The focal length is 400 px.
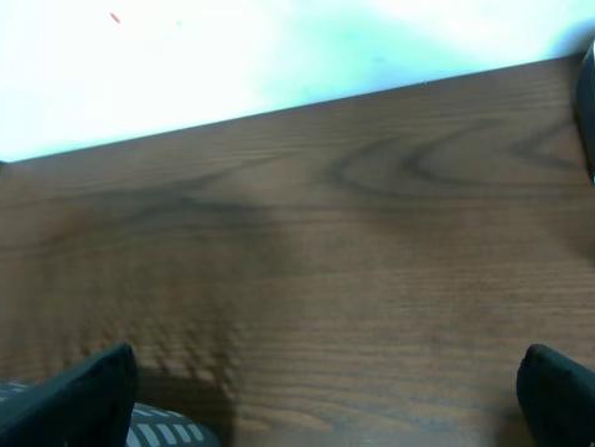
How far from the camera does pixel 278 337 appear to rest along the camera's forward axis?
15.69 inches

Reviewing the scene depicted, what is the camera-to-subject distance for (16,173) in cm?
61.2

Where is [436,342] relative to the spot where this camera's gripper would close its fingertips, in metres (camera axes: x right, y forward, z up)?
(0.119, 0.255, -0.071)

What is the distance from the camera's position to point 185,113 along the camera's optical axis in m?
0.511

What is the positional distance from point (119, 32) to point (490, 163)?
1.268 feet

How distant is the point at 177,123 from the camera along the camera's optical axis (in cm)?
53.0

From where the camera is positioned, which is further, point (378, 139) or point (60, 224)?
point (60, 224)

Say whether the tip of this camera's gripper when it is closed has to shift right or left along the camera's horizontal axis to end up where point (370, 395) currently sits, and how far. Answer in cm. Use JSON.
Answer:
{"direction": "right", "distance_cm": 5.9}

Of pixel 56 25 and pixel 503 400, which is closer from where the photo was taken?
pixel 503 400

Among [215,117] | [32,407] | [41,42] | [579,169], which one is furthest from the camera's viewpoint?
[215,117]

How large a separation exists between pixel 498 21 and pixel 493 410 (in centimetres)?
35.3

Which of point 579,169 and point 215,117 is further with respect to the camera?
point 215,117

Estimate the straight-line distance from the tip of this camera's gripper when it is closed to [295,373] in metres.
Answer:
0.305

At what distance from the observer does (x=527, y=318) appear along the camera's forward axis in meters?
0.333

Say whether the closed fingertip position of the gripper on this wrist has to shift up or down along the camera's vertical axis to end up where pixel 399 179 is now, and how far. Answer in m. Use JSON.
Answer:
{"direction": "up", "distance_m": 0.080}

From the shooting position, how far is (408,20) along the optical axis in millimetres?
375

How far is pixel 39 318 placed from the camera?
0.504 m

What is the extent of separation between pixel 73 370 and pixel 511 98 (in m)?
0.451

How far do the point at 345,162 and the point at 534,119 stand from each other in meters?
0.198

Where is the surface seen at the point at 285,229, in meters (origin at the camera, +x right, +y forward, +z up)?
(-0.012, 0.439, -0.006)

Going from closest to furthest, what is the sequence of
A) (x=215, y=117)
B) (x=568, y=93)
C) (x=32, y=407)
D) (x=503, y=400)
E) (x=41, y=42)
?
(x=32, y=407)
(x=503, y=400)
(x=568, y=93)
(x=41, y=42)
(x=215, y=117)

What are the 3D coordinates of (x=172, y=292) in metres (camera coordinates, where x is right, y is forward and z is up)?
(-0.137, 0.456, -0.076)

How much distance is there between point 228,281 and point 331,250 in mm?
117

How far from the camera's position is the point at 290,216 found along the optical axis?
442 mm

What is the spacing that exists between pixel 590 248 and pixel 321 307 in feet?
0.815

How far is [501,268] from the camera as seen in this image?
1.160 ft

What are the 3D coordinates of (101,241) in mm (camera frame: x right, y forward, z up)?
(-243, 515, -22)
